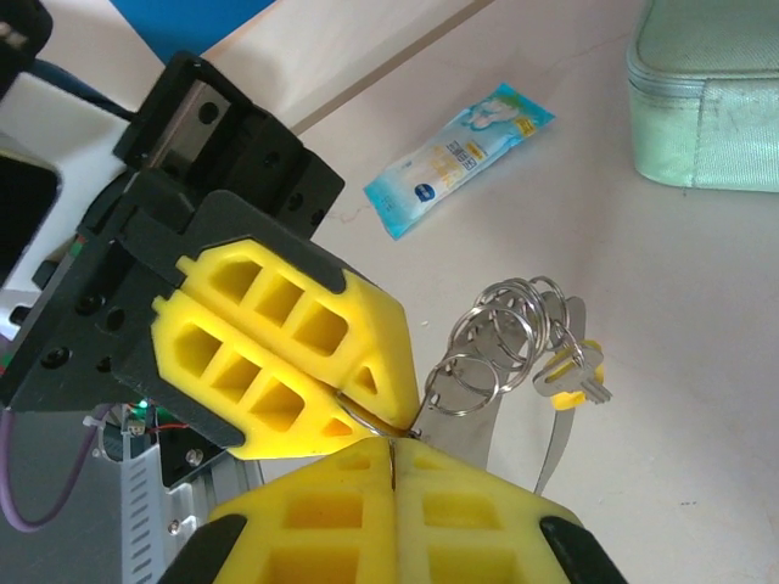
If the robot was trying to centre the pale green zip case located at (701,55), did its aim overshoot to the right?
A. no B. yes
A

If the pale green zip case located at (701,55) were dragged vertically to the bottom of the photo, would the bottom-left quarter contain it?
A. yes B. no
B

